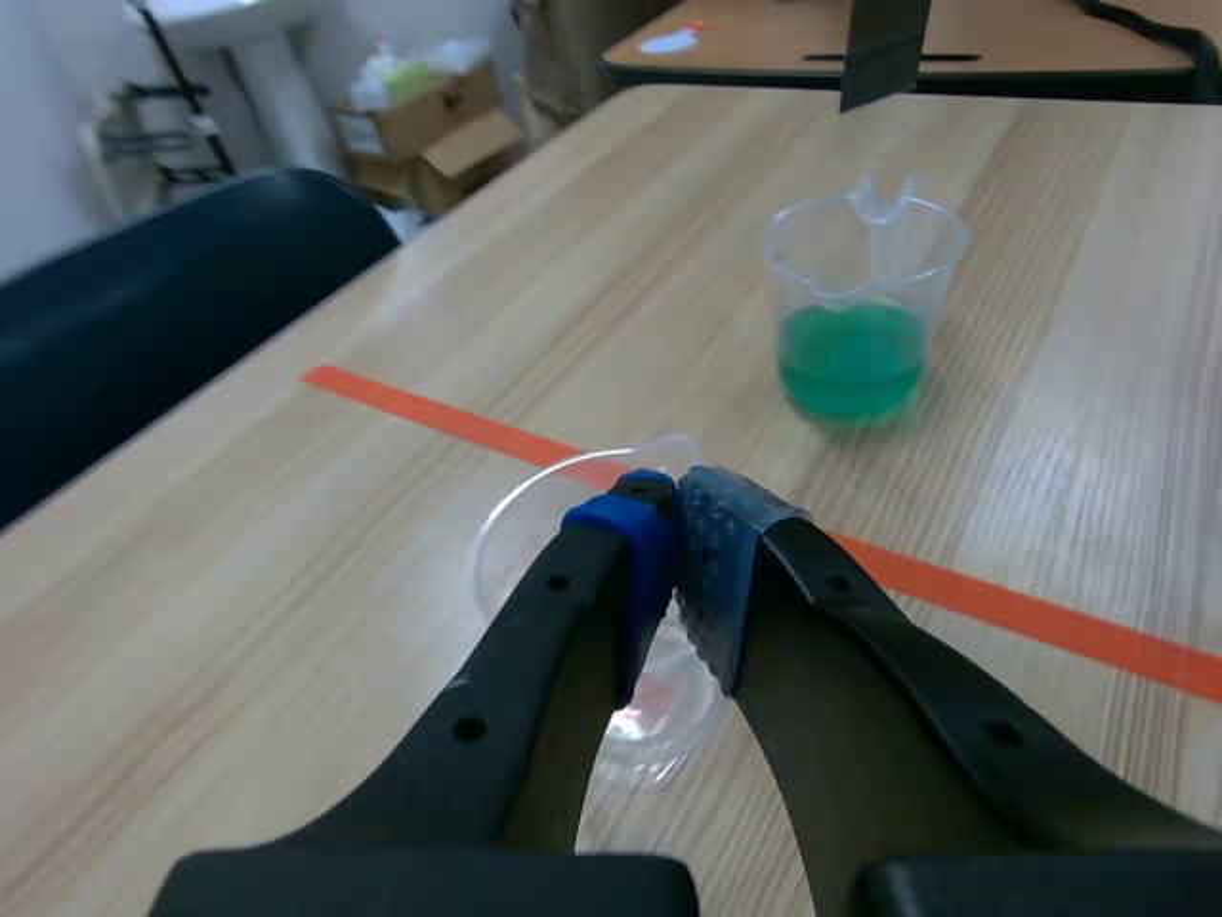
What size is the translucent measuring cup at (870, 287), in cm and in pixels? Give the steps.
Real size ≈ 12.1 cm
Endpoints: (858, 187), (887, 418)
Size in the image = sqrt((887 - 858)^2 + (418 - 187)^2) = 233 px
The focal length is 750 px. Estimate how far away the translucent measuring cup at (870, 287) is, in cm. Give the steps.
Depth = focal length * real size / size in the image = 750 * 12.1 / 233 = 38.9 cm
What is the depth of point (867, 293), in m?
0.324
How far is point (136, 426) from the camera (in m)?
0.551
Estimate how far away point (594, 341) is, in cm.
47.4
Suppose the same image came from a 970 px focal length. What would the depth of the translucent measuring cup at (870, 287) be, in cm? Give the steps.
Depth = focal length * real size / size in the image = 970 * 12.1 / 233 = 50.4 cm
